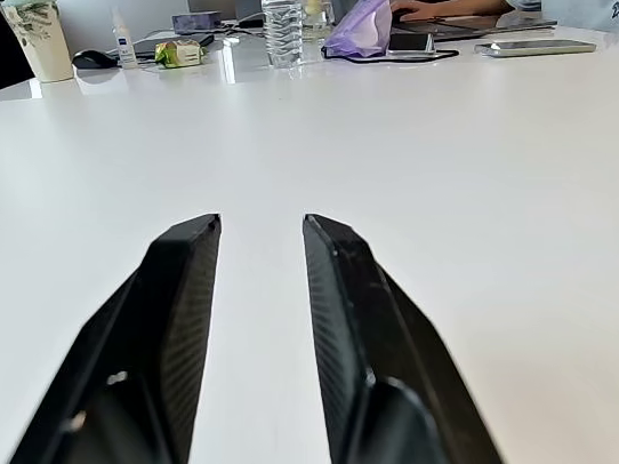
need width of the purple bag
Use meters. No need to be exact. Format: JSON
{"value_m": 0.10}
